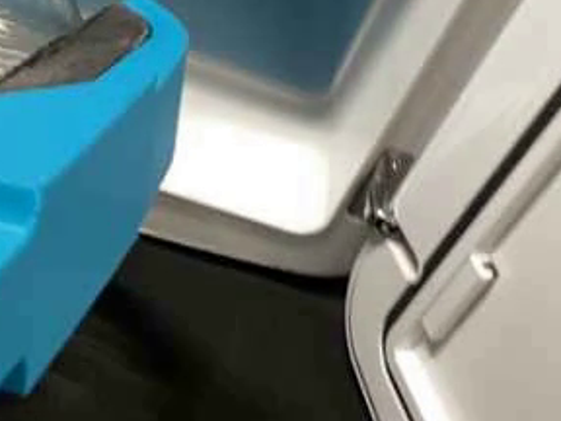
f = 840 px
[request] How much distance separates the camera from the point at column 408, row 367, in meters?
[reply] 0.300 meters
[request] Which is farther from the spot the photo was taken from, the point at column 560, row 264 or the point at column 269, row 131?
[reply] The point at column 269, row 131
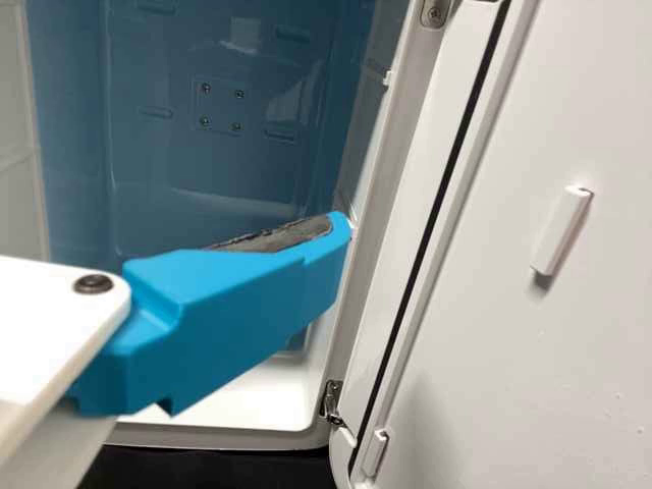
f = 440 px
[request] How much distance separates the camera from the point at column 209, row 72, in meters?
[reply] 0.408 meters
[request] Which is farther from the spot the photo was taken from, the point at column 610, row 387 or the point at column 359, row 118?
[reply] The point at column 359, row 118
